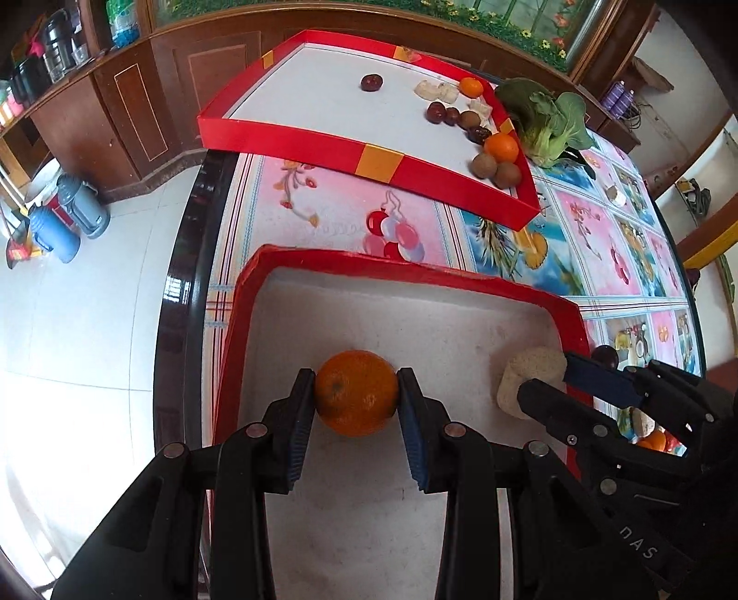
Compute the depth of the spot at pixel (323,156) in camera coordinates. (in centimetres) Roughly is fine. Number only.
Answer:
17
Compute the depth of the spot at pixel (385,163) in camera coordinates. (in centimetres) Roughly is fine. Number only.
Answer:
17
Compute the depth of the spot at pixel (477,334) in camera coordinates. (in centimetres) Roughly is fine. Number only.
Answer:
16
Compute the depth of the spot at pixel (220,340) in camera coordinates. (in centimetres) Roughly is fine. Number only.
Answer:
13
